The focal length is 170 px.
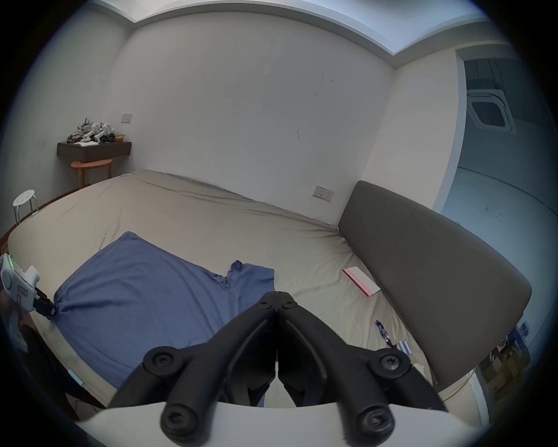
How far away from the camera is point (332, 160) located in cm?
131.5

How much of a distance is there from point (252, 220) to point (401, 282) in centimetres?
93.5

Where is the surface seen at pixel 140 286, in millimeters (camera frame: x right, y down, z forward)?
(-410, 187, 350)

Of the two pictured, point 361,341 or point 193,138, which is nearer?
point 361,341

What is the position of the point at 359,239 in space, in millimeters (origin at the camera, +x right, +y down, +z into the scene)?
(587, 114, 1107)

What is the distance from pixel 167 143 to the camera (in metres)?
1.171

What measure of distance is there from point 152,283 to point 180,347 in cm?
21.9

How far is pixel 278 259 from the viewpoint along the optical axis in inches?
29.61

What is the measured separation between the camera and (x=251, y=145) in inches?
48.98

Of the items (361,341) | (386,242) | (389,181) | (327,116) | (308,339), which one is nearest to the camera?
(308,339)

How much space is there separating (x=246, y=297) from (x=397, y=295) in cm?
72.4

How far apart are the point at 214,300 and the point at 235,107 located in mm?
1366

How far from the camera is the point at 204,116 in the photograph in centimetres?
111.2

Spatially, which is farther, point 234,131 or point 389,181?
point 234,131

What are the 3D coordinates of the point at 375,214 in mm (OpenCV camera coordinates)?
(658, -61, 997)

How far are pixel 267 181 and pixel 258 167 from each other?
0.143 meters

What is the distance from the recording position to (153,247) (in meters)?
0.508

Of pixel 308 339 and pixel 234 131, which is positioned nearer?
pixel 308 339

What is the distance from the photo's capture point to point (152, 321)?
0.286 m

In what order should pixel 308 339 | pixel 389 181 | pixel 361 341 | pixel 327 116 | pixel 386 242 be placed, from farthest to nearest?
pixel 327 116 → pixel 389 181 → pixel 386 242 → pixel 361 341 → pixel 308 339

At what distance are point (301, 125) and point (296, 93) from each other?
296mm

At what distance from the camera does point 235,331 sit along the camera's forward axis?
0.215 ft

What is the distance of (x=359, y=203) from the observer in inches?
48.54
